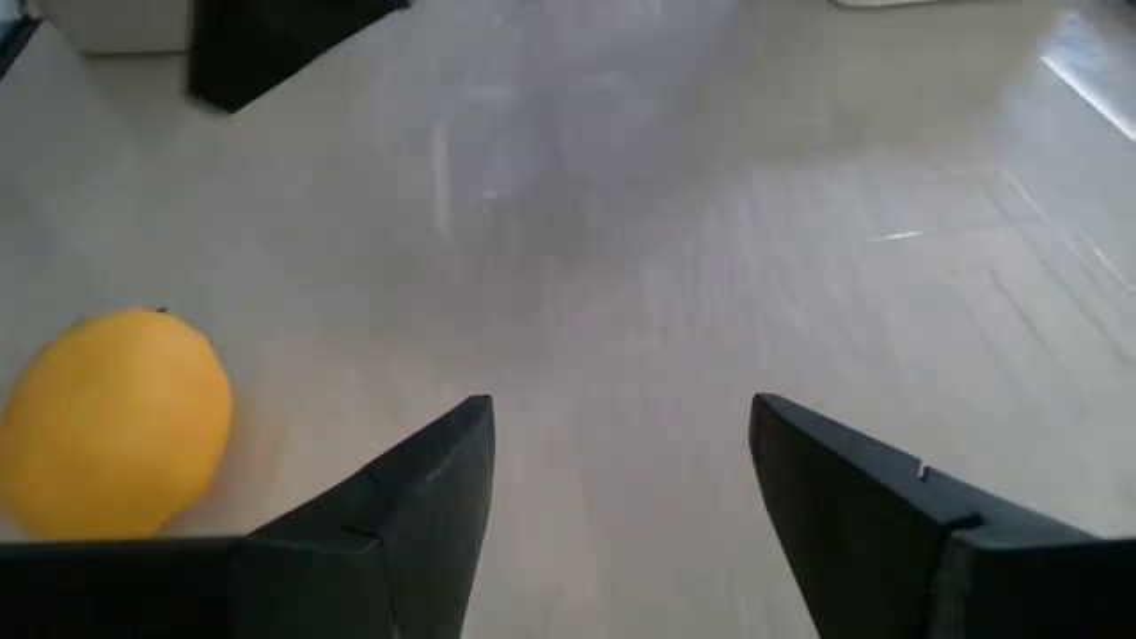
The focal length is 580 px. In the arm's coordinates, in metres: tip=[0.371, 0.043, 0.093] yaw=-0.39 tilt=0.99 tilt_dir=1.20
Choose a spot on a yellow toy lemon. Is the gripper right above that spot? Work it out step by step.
Yellow toy lemon: pixel (119, 402)
Going straight down, the gripper lands at: (621, 554)
Gap right in the picture ≈ -0.148 m
Gap up in the picture ≈ 0.030 m
Picture right, in the arm's axes = (cos(yaw), sin(yaw)) = (cos(-0.39), sin(-0.39)) = (0.925, -0.380)
Picture up, in the arm's axes = (-sin(yaw), cos(yaw)) = (0.380, 0.925)
Move = gap right × picture right + gap up × picture up = -0.148 × (0.925, -0.380) + 0.030 × (0.380, 0.925) = (-0.126, 0.084) m
New position = tip + move = (0.371, 0.043) + (-0.126, 0.084) = (0.245, 0.127) m
Distance to move = √((-0.126)² + 0.084²) = 0.151 m
Lined up (within 0.02 m)? 0.151 ≥ 0.02, so no
